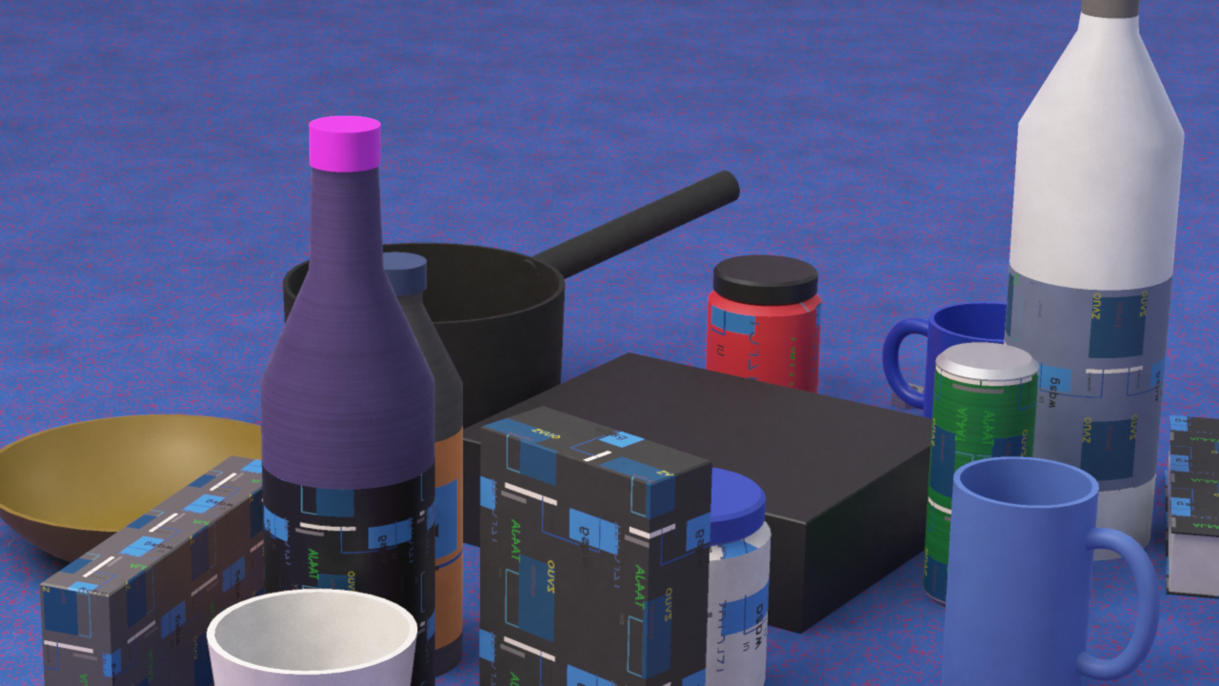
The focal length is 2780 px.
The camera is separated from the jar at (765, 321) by 1.68 meters.
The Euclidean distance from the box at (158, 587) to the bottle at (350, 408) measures 0.16 meters.
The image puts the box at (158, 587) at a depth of 1.27 meters.
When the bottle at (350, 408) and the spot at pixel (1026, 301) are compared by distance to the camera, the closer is the bottle at (350, 408).
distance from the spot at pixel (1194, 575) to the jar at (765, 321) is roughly 0.33 meters
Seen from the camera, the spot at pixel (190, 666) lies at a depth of 1.31 meters.
